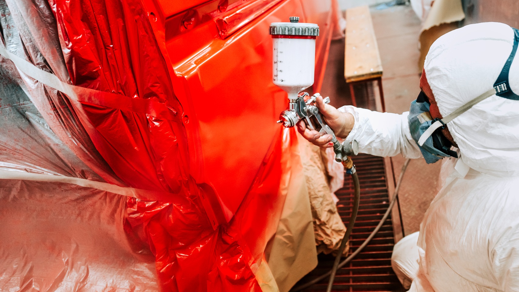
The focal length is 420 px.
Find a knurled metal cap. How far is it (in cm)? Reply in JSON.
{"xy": [294, 28], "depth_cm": 82.8}
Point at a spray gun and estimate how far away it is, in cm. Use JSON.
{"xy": [302, 78], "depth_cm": 86.9}
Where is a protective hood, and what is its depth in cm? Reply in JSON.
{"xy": [494, 115], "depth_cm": 78.0}
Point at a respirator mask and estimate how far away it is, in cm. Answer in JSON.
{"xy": [431, 126], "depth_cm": 90.8}
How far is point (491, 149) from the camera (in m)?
0.81
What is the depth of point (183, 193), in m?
0.79
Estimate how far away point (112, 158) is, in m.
0.76
